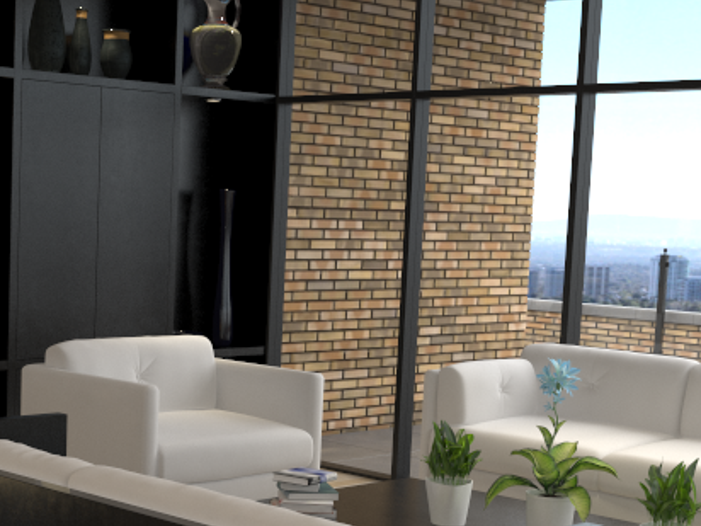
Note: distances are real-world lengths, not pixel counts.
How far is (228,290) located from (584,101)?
2.35 m

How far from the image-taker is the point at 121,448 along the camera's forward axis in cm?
571

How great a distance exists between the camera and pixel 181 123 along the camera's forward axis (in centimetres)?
850

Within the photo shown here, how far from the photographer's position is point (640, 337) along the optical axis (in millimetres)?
7085

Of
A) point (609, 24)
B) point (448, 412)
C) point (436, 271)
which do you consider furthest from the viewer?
point (436, 271)

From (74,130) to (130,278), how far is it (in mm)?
844

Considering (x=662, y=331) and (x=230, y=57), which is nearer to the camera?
(x=662, y=331)

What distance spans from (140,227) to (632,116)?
252 centimetres

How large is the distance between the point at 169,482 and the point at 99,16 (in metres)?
5.04

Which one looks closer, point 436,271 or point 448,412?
point 448,412

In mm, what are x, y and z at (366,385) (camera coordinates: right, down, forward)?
(84, 666, 8176)

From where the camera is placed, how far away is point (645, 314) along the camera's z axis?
7070 mm

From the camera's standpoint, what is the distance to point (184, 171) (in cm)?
853

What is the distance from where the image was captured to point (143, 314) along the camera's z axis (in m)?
7.90

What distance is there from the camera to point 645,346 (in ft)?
23.2

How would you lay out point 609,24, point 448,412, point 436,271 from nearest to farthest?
1. point 448,412
2. point 609,24
3. point 436,271

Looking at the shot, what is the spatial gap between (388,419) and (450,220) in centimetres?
112

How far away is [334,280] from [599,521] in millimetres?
3120

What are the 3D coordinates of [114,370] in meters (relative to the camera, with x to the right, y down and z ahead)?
(-0.99, 0.45, 6.23)

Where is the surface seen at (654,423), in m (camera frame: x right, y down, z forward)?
(1.29, 0.69, 6.59)

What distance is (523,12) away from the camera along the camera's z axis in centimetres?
753

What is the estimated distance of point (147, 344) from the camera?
6.41 m
